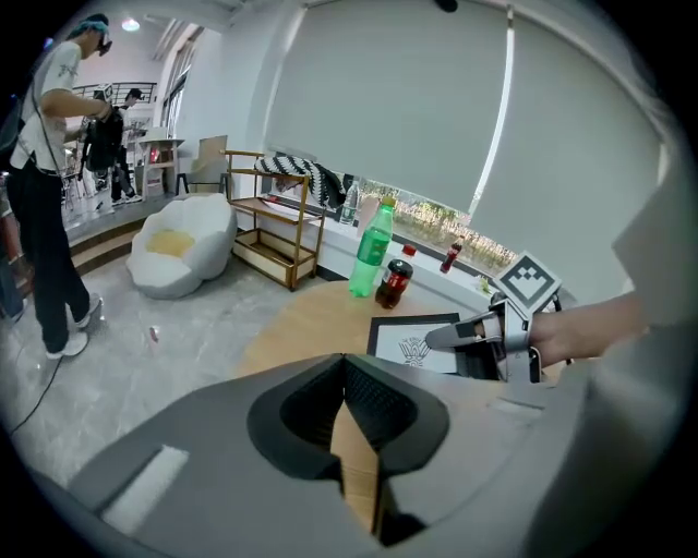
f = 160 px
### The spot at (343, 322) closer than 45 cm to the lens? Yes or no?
Yes.

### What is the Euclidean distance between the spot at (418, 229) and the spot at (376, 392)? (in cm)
126.9 cm.

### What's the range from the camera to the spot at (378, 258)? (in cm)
35.5 cm.

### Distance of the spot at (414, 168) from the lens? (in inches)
34.1 in.

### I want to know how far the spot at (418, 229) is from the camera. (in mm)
1151 mm.

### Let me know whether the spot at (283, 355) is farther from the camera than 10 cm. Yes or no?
Yes.

